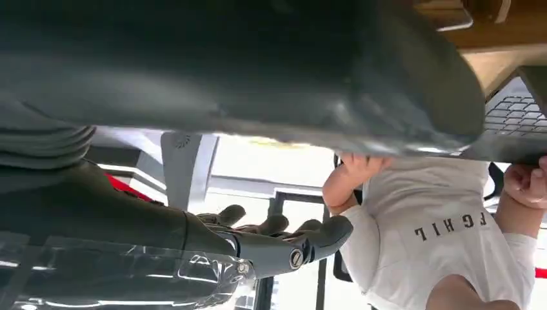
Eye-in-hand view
**The point at (504,28) is further than the point at (443,18) by how much?
a: 0.032m b: 0.003m c: 0.007m d: 0.015m**
a: 0.032m

**The point at (261,193) is further than the point at (504,108) by how much?
a: 1.573m b: 3.410m c: 0.726m**
b: 3.410m

**The point at (329,269) is further than the point at (479,165) by how much?
a: 5.597m b: 2.773m**
b: 2.773m

**how far away is the point at (493,44) from the camera in this shot
a: 0.134m b: 0.238m c: 0.076m d: 0.043m**
a: 0.134m

**Give me the direct distance from the point at (493,44) to the point at (443,18).
a: 0.052m b: 0.098m**
a: 0.052m

**So how far is the point at (479,165) from the point at (329,269)?
a: 1.441m b: 6.730m c: 3.115m d: 0.667m**
c: 3.115m

